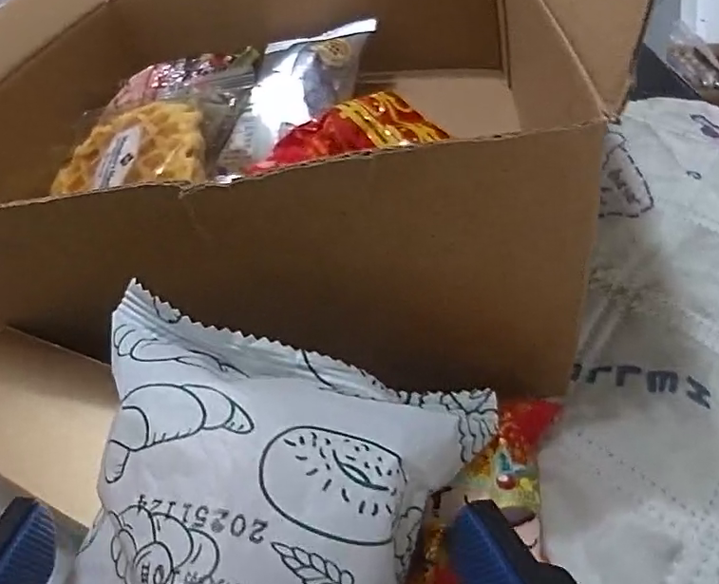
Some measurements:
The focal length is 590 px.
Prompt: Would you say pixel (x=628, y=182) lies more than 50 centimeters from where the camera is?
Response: no

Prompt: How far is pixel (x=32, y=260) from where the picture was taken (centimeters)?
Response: 14.0 centimeters

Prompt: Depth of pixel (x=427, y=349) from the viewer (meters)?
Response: 0.152 meters

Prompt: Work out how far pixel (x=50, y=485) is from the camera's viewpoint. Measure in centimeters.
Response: 12.7 centimeters

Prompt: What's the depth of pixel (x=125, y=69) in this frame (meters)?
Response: 0.328 meters

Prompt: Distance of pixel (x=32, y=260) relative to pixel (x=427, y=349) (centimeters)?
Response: 10.9 centimeters

